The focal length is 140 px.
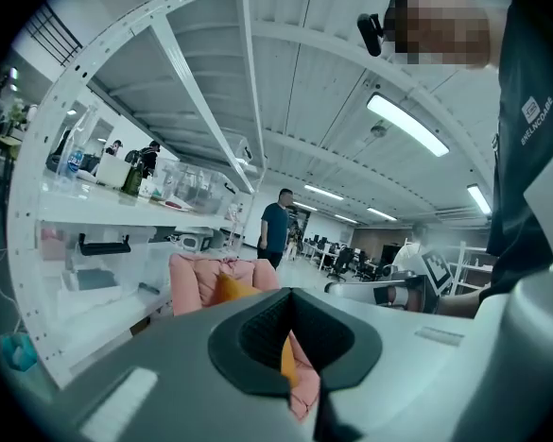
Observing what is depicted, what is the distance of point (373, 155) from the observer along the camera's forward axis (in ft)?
7.199

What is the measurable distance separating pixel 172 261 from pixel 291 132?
2.839 metres

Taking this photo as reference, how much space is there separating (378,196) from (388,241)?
1954 mm

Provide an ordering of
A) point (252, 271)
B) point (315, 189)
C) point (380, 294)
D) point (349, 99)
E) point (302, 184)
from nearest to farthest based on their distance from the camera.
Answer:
point (380, 294) < point (252, 271) < point (349, 99) < point (315, 189) < point (302, 184)

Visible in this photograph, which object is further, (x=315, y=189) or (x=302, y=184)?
(x=302, y=184)

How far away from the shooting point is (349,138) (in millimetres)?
2082

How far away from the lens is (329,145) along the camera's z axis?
2.496 m

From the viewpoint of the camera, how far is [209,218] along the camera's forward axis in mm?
826

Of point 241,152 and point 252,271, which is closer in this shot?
point 252,271

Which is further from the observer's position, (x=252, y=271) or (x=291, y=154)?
(x=291, y=154)

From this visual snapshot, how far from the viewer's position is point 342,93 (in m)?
1.330

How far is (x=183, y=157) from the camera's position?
1.042 m

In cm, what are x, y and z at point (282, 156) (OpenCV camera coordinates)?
(13.1, -167.9, 350.3)

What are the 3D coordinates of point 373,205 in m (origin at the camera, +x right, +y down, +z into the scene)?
(3.402, -0.556, 4.340)

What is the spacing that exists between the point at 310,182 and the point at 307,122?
2.624 metres

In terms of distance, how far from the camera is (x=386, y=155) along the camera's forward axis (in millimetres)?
2034

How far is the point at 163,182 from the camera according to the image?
2.682 ft

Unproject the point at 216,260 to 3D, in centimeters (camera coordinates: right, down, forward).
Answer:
(-31.5, 20.2, 70.3)

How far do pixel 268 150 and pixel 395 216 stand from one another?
471.5 cm

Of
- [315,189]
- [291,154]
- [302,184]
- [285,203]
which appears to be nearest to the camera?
[285,203]

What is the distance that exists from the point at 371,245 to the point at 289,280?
378.5 cm

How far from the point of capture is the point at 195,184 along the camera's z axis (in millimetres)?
859

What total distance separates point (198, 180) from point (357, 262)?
18.818ft
